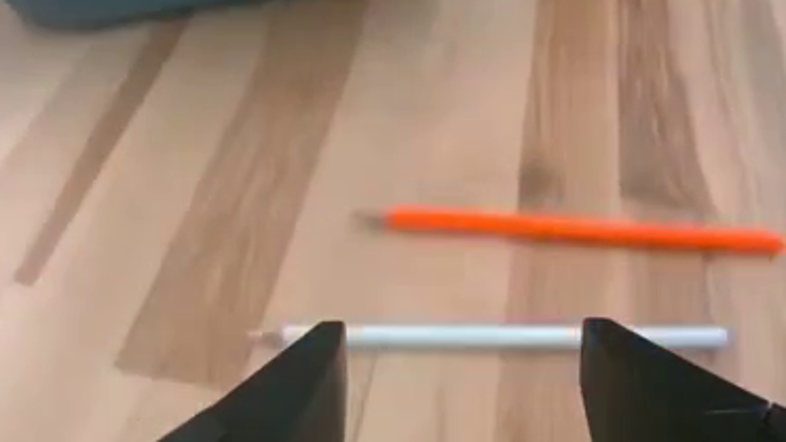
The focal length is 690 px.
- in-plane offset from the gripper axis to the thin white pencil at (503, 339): Right: 27 mm, then down: 71 mm.
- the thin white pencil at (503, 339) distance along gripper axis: 125 mm.
